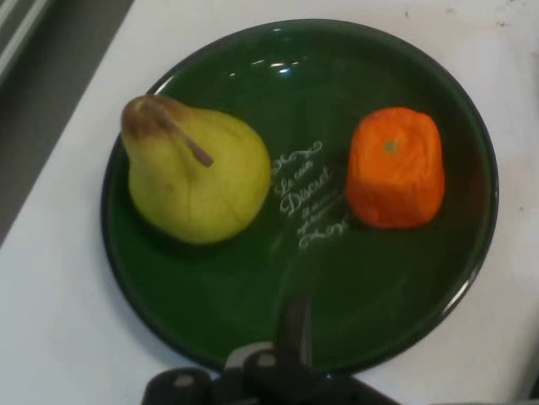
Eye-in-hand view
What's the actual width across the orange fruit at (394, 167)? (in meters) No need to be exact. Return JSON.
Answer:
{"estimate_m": 0.05}
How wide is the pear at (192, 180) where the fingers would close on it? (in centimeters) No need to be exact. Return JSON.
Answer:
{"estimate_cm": 8}
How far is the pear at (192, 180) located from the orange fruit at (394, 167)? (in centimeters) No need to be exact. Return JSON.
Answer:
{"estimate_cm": 11}
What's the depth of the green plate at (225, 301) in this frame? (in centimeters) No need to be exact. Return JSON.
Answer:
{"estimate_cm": 36}
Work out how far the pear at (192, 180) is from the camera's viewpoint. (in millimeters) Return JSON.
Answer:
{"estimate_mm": 321}
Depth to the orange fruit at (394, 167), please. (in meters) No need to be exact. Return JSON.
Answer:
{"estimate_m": 0.34}
